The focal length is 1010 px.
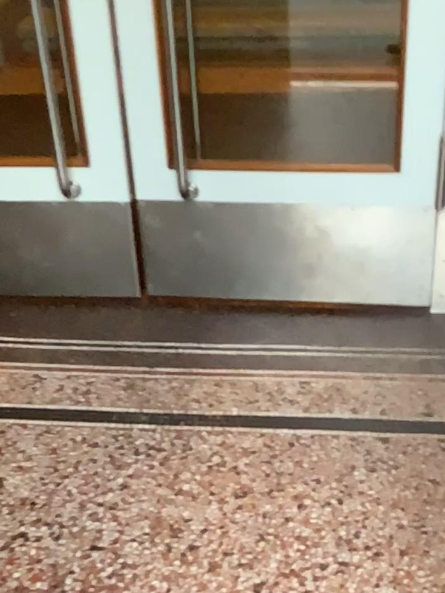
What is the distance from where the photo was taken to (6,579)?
6.54ft

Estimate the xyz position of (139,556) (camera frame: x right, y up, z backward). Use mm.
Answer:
(-171, -532, -2035)

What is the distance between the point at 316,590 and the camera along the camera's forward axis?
192cm

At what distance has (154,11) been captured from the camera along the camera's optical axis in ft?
8.73

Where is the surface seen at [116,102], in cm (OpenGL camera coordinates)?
(-28, 51, -277)

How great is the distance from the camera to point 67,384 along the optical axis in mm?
2633

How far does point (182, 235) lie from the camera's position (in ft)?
9.59

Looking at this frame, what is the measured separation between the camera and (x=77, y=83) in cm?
273

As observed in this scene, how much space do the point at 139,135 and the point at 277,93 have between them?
203cm

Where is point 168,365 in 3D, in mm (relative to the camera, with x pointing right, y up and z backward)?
(-144, -184, -2691)

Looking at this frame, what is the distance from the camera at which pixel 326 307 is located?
2.91 metres

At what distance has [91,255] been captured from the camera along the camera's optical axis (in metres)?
2.98

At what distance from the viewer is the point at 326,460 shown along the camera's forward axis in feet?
7.51
